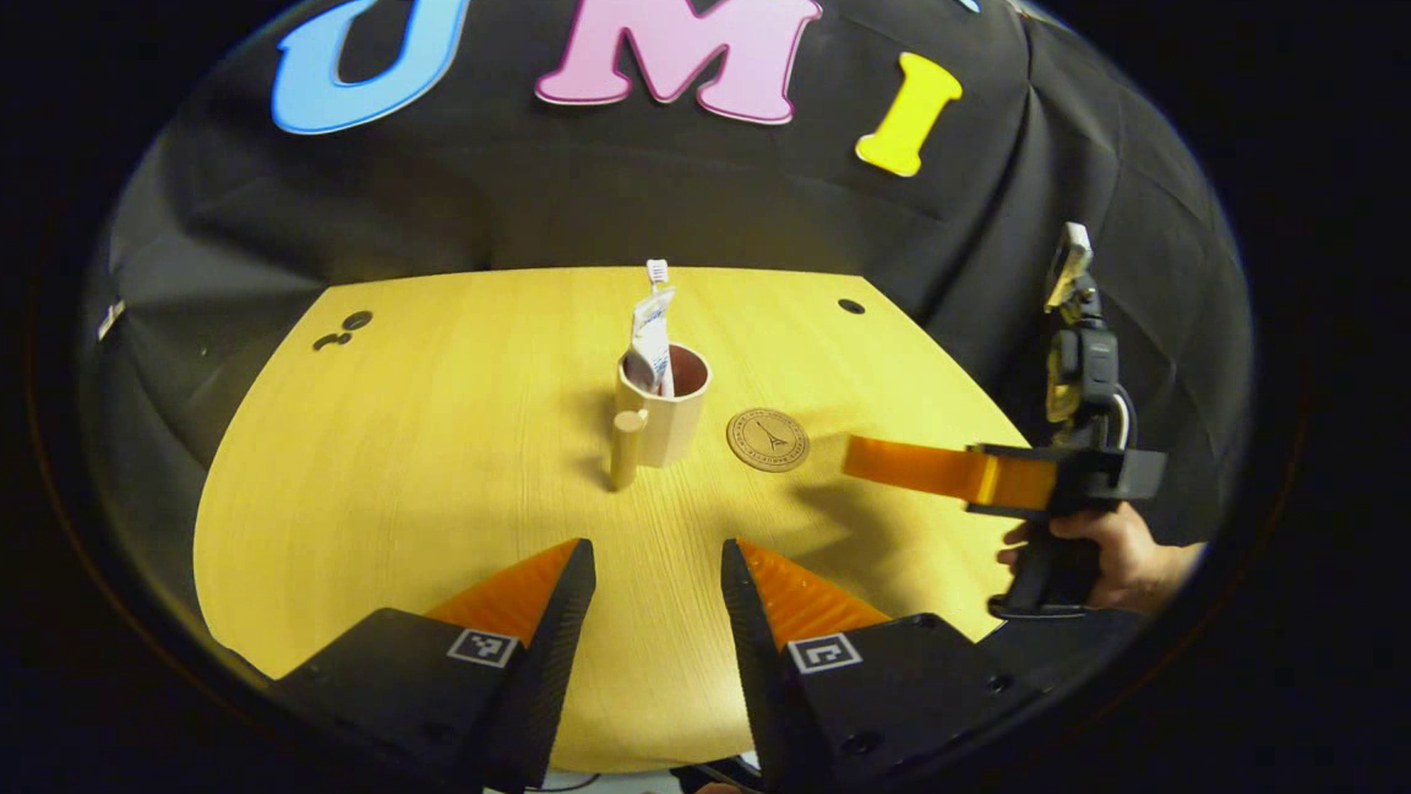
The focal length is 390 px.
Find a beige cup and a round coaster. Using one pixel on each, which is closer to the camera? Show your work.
Beige cup: at (670, 411), depth ≈ 30.3 cm
Round coaster: at (768, 439), depth ≈ 39.1 cm
Compare the depths: 30.3 < 39.1
Closer to the camera: beige cup
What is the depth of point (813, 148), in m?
0.48
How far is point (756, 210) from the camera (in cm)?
57.2
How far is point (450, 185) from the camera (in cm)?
42.7
